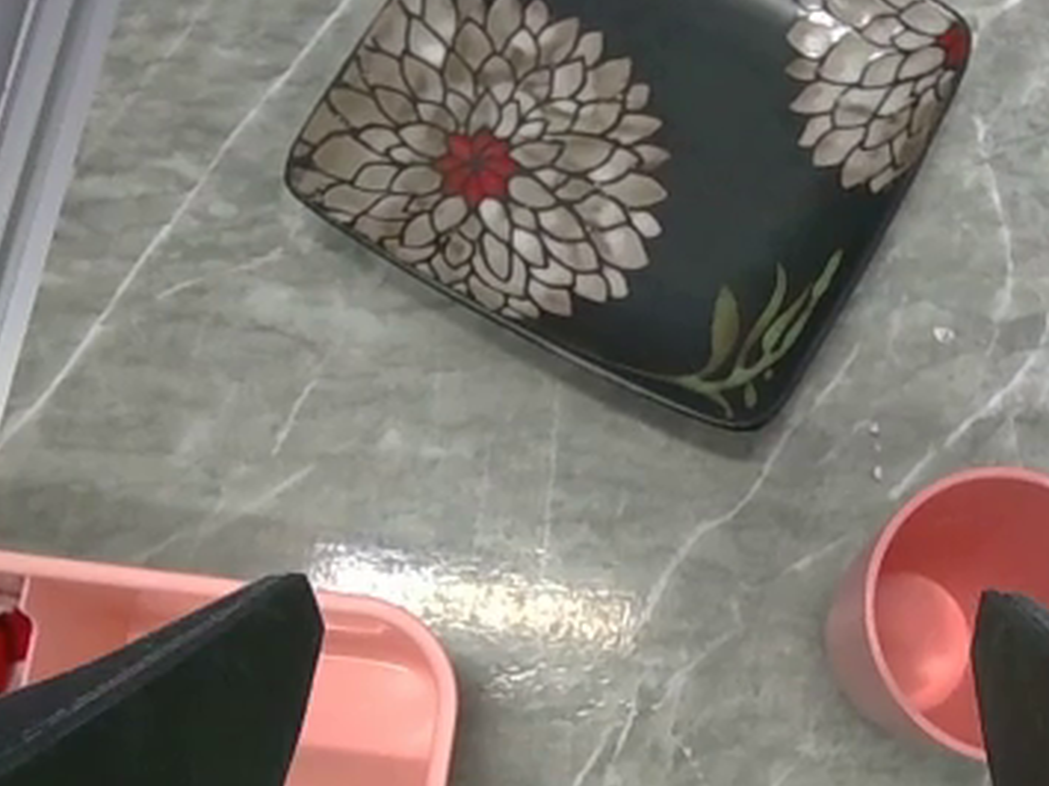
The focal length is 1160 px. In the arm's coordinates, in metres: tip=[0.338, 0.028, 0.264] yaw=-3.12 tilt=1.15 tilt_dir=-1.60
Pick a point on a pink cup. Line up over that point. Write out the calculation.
Pink cup: at (997, 527)
Going straight down, the gripper lands at: (587, 719)
Offset right in the picture ≈ 0.120 m
Offset up in the picture ≈ 0.055 m
Picture right, in the arm's axes = (cos(yaw), sin(yaw)) = (cos(-3.12), sin(-3.12)) = (-1.000, -0.022)
Picture up, in the arm's axes = (-sin(yaw), cos(yaw)) = (0.022, -1.000)
Move = offset right * picture right + offset up * picture up = 0.120 * (-1.000, -0.022) + 0.055 * (0.022, -1.000) = (-0.119, -0.058) m
New position = tip + move = (0.338, 0.028) + (-0.119, -0.058) = (0.219, -0.030) m
Distance to move = sqrt((-0.119)^2 + (-0.058)^2) = 0.132 m
Lined up before the move (within 0.02 m)? 0.132 >= 0.02, so no
